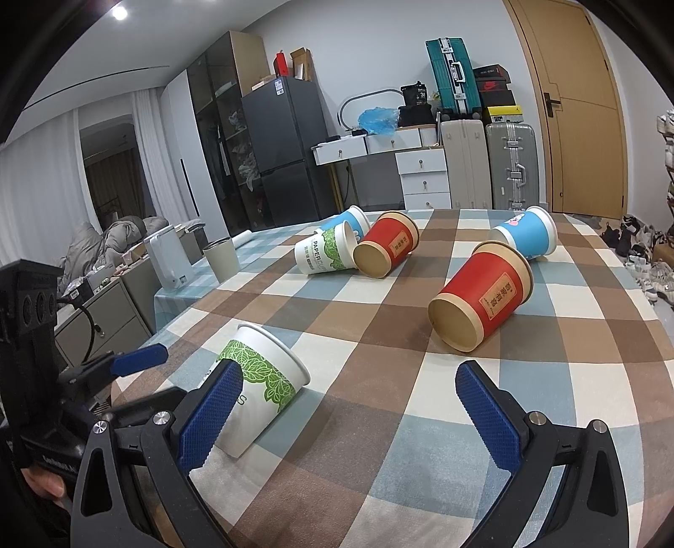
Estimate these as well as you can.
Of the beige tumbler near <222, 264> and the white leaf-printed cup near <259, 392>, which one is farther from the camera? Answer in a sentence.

The beige tumbler is the farther one.

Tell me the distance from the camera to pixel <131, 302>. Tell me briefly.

Roughly 827 millimetres.

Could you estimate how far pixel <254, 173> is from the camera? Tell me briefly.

2398 millimetres, roughly.

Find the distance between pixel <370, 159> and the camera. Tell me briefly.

Roughly 2178 millimetres from the viewpoint.

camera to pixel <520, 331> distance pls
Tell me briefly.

Looks like 196 millimetres.

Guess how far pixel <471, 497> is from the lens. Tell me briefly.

95 millimetres, roughly.

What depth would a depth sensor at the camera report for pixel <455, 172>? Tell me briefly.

Looks like 1529 millimetres.

